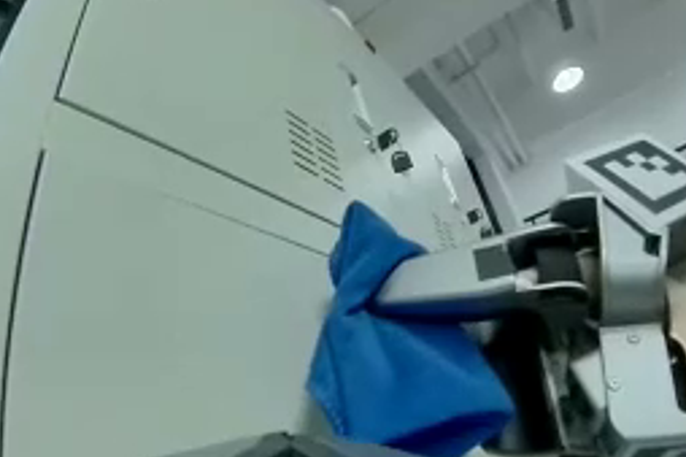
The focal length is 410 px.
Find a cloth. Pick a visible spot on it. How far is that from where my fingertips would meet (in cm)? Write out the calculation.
Where the fingertips would meet: pixel (313, 417), depth ≈ 11.0 cm
Cloth: pixel (398, 339), depth ≈ 19.4 cm
Ahead = object depth - fingertip depth = 19.4 - 11.0 = 8.4 cm
Right of the fingertips ≈ 4.8 cm
Down from the fingertips ≈ 0.1 cm
Straight-line distance = √(ahead² + right² + down²) = √(8.4² + 4.8² + 0.1²) = 9.7 cm
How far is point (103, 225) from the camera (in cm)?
16.7
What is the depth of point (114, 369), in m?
0.14
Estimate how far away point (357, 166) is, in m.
0.40
